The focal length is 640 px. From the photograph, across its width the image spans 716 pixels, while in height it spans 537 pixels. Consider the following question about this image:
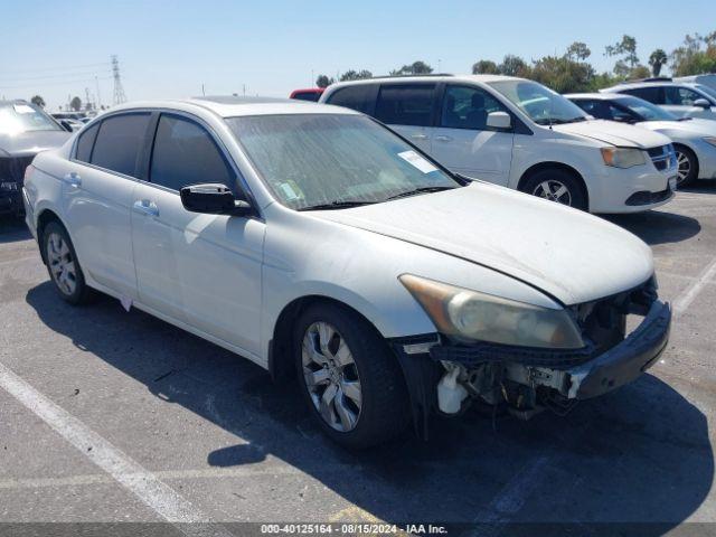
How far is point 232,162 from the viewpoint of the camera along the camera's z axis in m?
3.53

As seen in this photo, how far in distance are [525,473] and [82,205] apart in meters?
3.48

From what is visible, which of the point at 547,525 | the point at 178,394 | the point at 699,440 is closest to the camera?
the point at 547,525

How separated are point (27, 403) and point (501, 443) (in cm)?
268

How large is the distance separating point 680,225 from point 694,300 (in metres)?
2.99

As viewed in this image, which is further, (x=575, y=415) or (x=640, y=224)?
(x=640, y=224)

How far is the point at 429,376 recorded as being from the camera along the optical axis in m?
2.76

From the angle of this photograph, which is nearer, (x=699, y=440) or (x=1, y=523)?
(x=1, y=523)

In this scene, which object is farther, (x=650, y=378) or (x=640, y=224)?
(x=640, y=224)

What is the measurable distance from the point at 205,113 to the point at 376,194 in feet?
3.79

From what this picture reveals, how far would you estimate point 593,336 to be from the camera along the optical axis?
292 centimetres

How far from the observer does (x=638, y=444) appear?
10.3 feet

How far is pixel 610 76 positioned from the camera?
56.5m

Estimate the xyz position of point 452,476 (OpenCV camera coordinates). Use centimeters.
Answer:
(44, 96, 294)

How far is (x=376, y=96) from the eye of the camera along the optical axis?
8.28 m

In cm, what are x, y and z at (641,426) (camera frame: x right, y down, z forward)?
(147, 82, 330)

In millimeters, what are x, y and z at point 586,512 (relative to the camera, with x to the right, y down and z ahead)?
(959, 1024, 2676)

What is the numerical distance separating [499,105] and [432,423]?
16.4 feet

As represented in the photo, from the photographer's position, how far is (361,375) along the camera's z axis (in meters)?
2.86

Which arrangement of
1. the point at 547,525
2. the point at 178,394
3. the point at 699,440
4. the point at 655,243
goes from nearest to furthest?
1. the point at 547,525
2. the point at 699,440
3. the point at 178,394
4. the point at 655,243

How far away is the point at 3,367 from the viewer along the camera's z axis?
13.8 ft

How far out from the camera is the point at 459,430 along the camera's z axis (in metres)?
3.34

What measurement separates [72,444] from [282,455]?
43.5 inches
